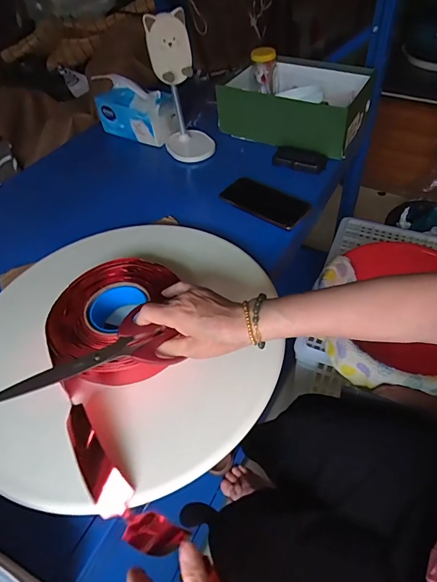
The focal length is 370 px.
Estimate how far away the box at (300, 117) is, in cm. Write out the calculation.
Opposite edges: (215, 90), (368, 110)
Physical span ≈ 35.5 cm
Span in the image = √((368 - 215)² + (110 - 90)²) = 154 px
Distance from the camera = focal length × physical span / span in the image = 370 × 35.5 / 154 = 85.3 cm
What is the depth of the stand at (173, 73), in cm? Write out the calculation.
Opposite edges: (159, 13), (195, 163)
Physical span ≈ 31.0 cm
Span in the image = √((195 - 159)² + (163 - 13)²) = 154 px
Distance from the camera = focal length × physical span / span in the image = 370 × 31.0 / 154 = 74.5 cm
